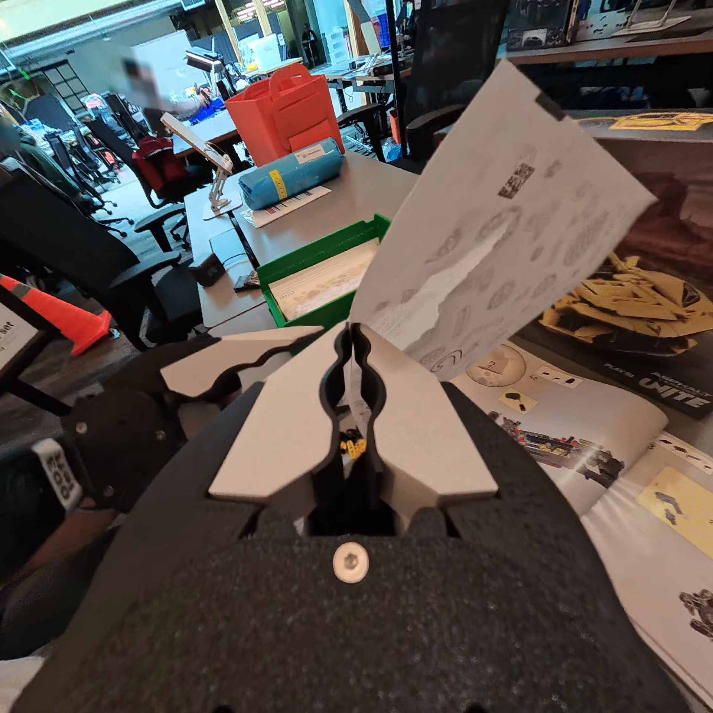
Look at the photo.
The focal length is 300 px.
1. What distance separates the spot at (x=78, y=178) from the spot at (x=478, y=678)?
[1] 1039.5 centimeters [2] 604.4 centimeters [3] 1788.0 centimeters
[2] 604.4 centimeters
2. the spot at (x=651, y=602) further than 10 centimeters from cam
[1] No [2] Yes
[2] Yes
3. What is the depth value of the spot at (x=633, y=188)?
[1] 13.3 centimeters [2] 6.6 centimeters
[1] 13.3 centimeters
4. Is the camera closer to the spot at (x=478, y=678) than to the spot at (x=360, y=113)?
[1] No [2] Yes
[2] Yes
